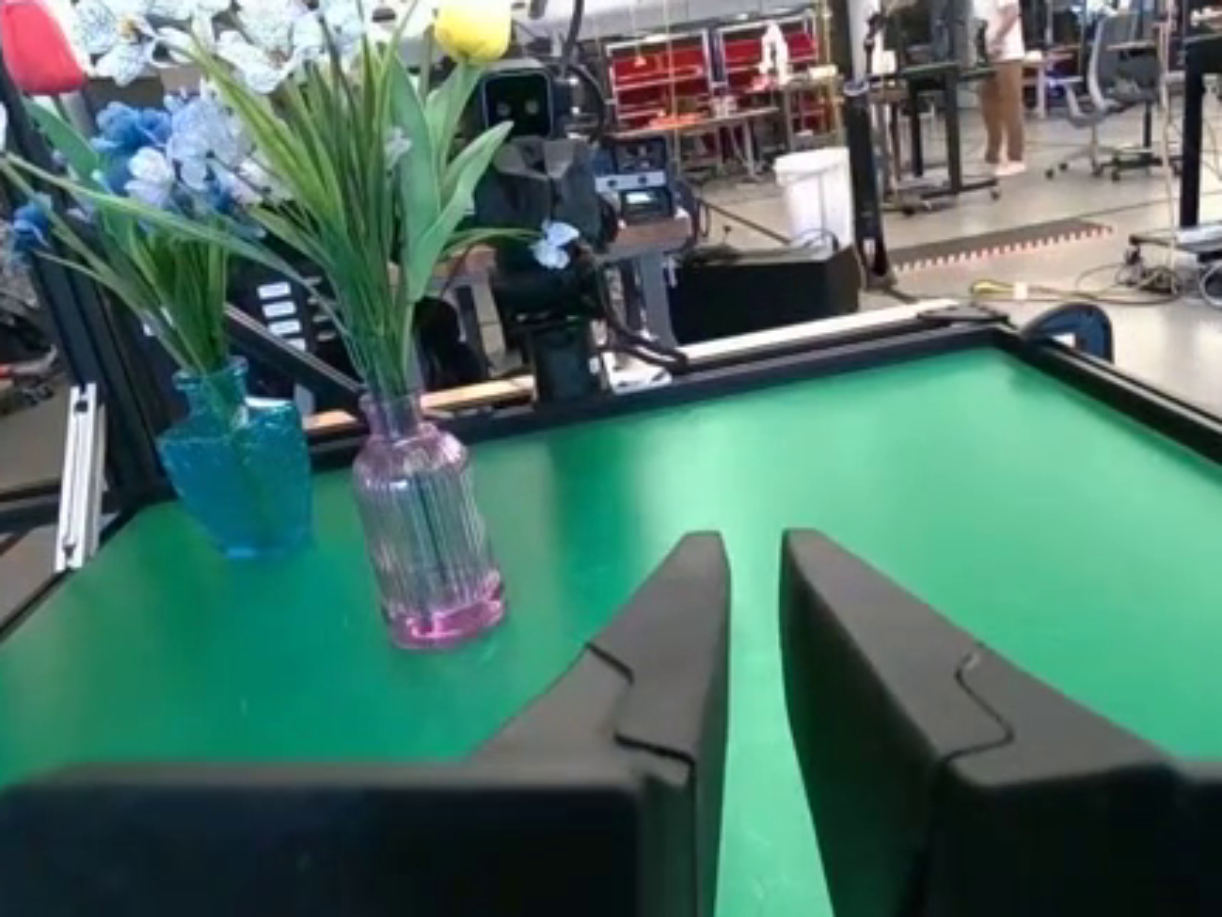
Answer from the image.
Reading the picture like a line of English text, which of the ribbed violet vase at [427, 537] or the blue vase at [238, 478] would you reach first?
the blue vase
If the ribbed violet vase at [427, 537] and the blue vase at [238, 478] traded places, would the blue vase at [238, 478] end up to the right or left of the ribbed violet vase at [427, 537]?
right
